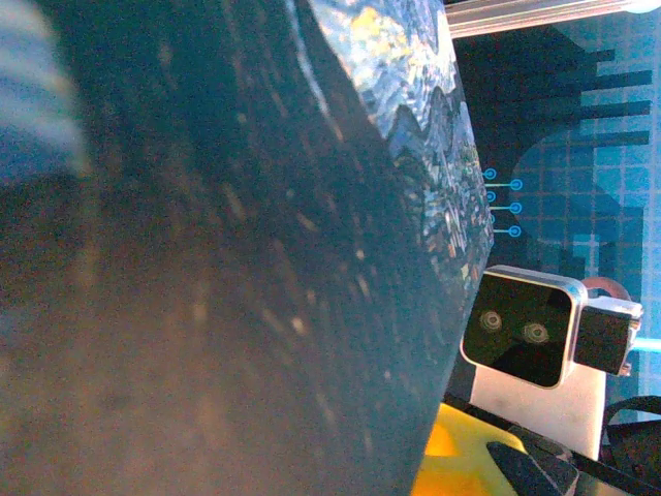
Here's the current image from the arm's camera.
The distance between the lens and the point at (378, 245) is 0.063 m.
The estimated depth of the point at (486, 382) from the camera is 0.175 m.
The distance from the camera to the point at (535, 47) comes out to 0.624 m.
The vector from the point at (535, 47) to the point at (611, 229) has a length of 0.305 m.
In this photo, of the point at (483, 75) and the point at (571, 395), the one closer to the camera is the point at (571, 395).
A straight line from the point at (486, 382) to the point at (571, 395) would be 0.032 m long.
Relative to the camera, the point at (611, 229) sits at a depth of 0.578 m.
The camera is separated from the point at (639, 99) by 0.570 m.
